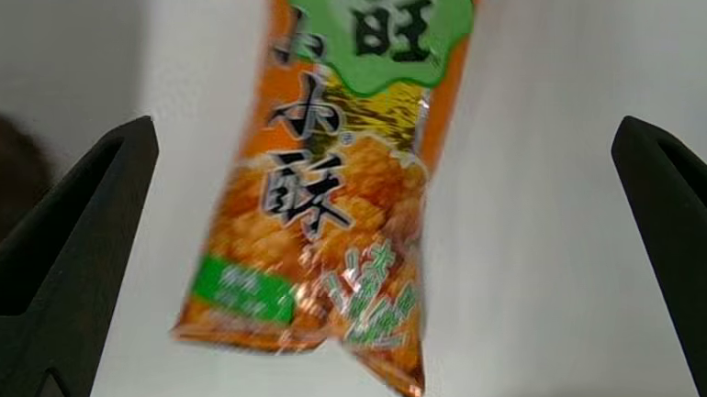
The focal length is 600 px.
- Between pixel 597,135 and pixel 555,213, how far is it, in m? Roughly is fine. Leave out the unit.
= 0.05
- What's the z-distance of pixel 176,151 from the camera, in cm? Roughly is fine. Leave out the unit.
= 32
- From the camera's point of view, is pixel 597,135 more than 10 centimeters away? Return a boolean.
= True
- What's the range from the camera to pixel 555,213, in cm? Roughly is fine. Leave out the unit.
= 32
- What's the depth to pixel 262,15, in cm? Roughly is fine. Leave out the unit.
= 31
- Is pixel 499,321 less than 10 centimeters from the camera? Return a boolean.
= False
